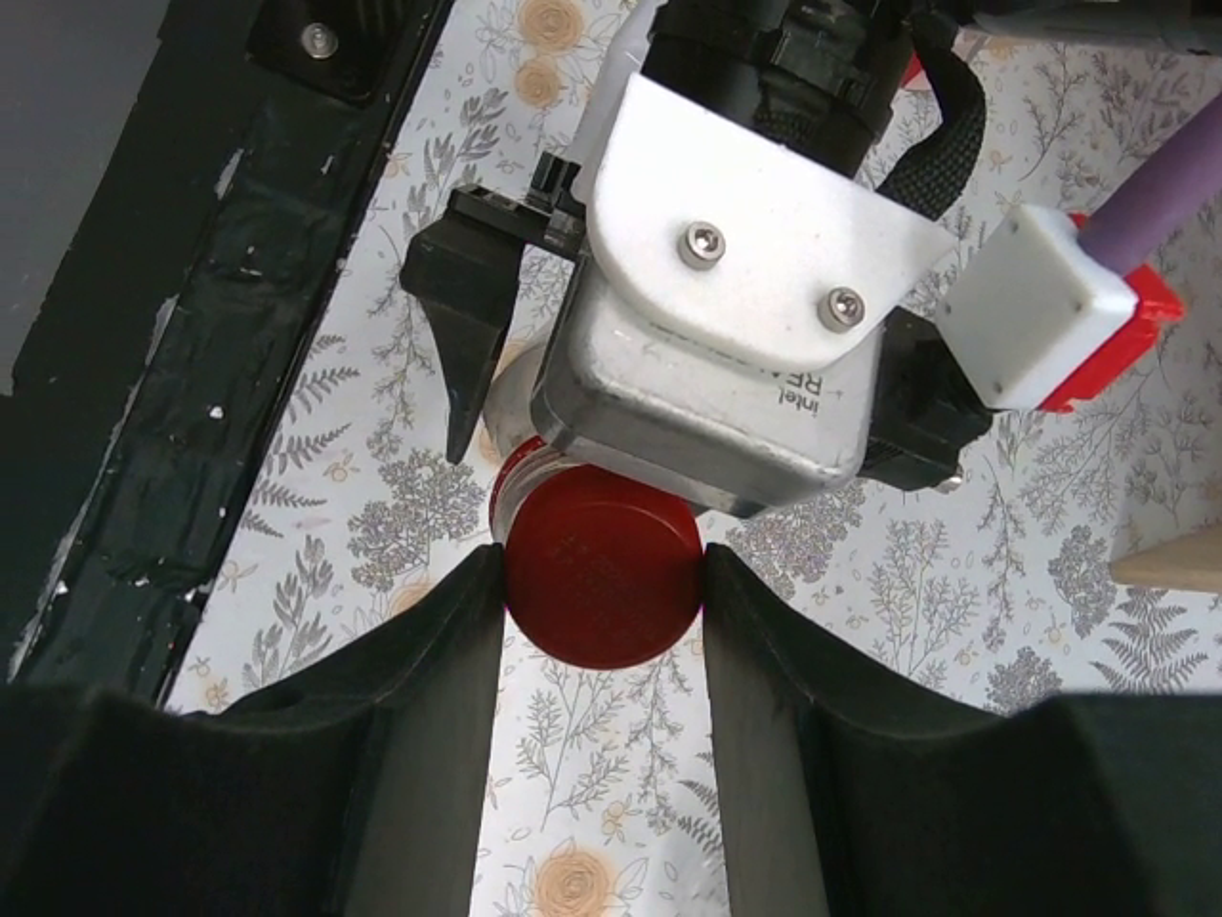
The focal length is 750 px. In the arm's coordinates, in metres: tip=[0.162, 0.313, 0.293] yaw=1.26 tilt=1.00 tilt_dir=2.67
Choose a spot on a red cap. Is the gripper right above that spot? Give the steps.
Red cap: pixel (602, 579)
Going straight down, the gripper lands at: (604, 563)
Offset right in the image ≈ -0.002 m
Offset up in the image ≈ -0.003 m
Image right, in the arm's axes = (cos(yaw), sin(yaw)) = (cos(1.26), sin(1.26)) = (0.306, 0.952)
Image up, in the arm's axes = (-sin(yaw), cos(yaw)) = (-0.952, 0.306)
Move = offset right × image right + offset up × image up = -0.002 × (0.306, 0.952) + (-0.003) × (-0.952, 0.306) = (0.002, -0.003) m
New position = tip + move = (0.162, 0.313) + (0.002, -0.003) = (0.164, 0.310) m
Distance to move = √(0.002² + (-0.003)²) = 0.004 m
Lined up (within 0.02 m)? 0.004 < 0.02, so yes
